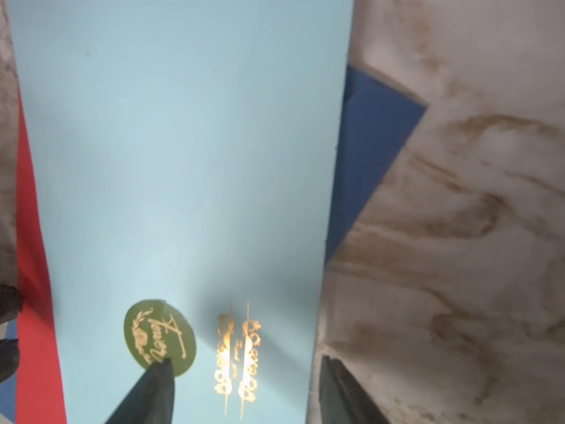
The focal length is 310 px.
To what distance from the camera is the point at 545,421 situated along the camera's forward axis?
10.0cm

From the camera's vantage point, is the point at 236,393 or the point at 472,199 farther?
the point at 236,393

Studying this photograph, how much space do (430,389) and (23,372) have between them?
17.9 cm

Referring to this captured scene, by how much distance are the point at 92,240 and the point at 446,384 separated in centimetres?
12.7

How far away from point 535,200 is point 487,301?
0.028 meters

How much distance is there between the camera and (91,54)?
0.090 m

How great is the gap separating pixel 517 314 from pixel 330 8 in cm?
9.2

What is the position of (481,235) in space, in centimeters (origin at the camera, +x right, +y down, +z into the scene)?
(5.2, 0.6, 9.0)

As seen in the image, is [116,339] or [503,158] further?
[116,339]

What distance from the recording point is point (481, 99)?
0.082 m

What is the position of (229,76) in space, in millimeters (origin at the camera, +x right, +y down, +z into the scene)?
(-15, -35, 84)

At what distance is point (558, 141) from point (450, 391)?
72 millimetres

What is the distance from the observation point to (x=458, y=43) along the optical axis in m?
0.080

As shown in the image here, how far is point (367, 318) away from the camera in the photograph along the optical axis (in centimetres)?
10.2

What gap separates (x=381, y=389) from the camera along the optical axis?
10.7 centimetres

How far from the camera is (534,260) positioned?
8.9 cm

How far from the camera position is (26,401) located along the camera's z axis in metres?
0.146

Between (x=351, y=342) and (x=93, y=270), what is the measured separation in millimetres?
98

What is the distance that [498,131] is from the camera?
0.083 metres

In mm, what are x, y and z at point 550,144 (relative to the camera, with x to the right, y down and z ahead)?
(64, -15, 82)
